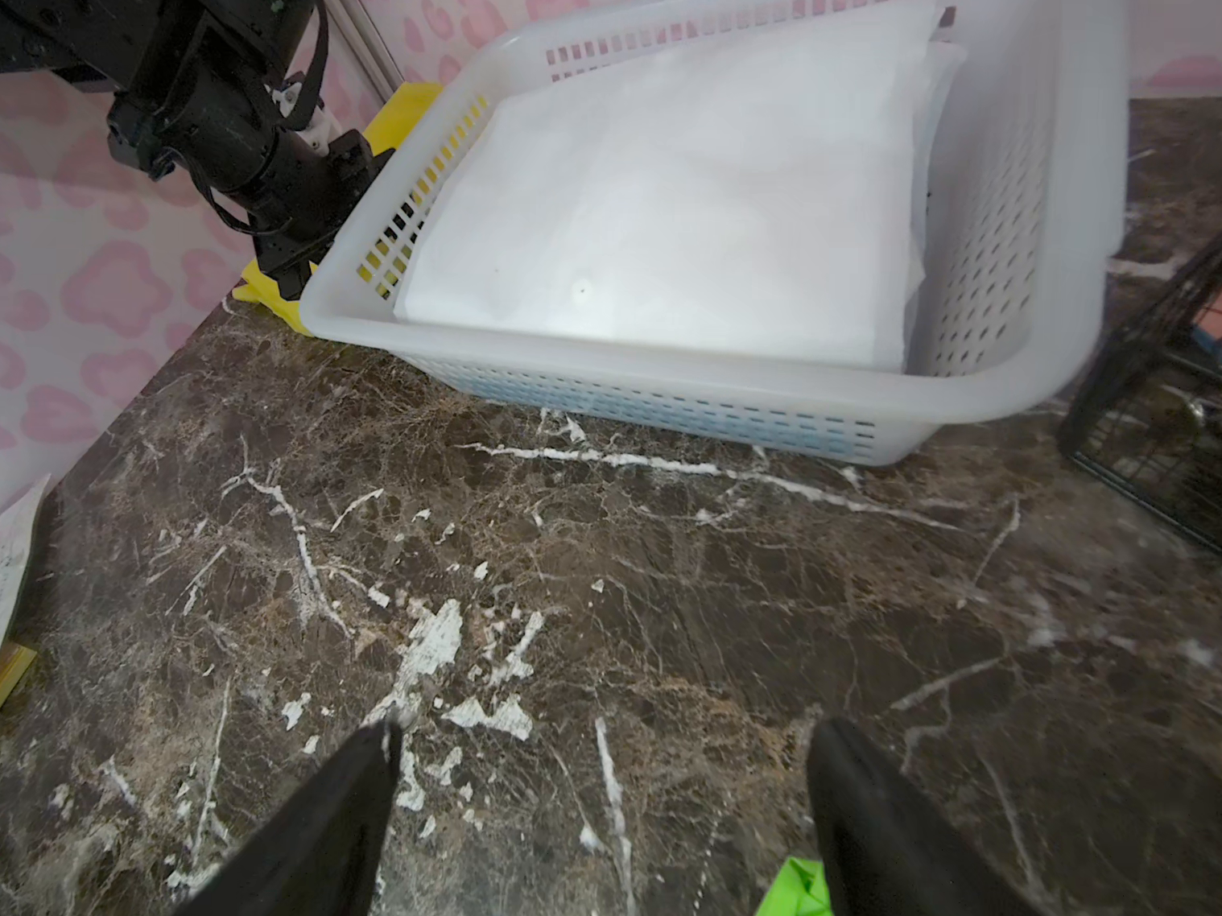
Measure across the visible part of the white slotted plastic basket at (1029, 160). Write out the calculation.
Real size ≈ 35.4 cm
Opposite edges: (352, 214), (1122, 214)
Size in the image = 1122 − 352 = 770 px
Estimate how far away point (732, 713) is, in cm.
22.8
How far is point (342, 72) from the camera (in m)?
0.652
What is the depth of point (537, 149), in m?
0.328
